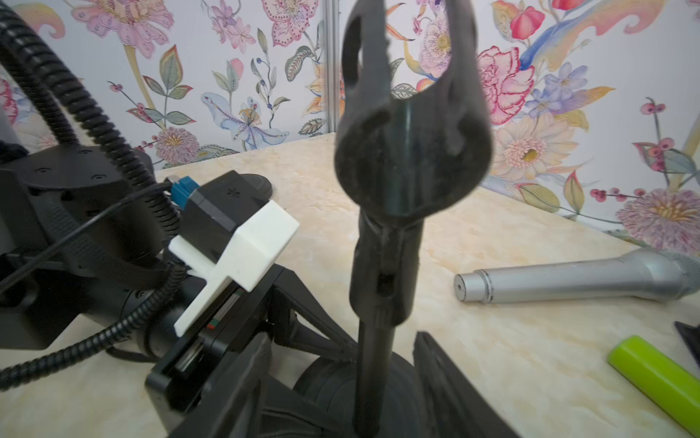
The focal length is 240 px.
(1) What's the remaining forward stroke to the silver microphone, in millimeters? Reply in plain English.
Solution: The approach depth from the fingertips to the silver microphone is about 124 mm.
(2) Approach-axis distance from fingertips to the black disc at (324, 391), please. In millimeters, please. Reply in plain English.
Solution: Projected onto the approach axis, the distance from the fingertips to the black disc at (324, 391) comes to 32 mm.
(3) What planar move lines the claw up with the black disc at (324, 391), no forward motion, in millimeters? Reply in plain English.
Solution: Lining the jaws up with the black disc at (324, 391) requires a translation of 12 mm left and 84 mm down.
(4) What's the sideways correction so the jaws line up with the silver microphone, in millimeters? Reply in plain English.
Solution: In the left-right direction, the silver microphone is displaced from the claw by 159 mm right.
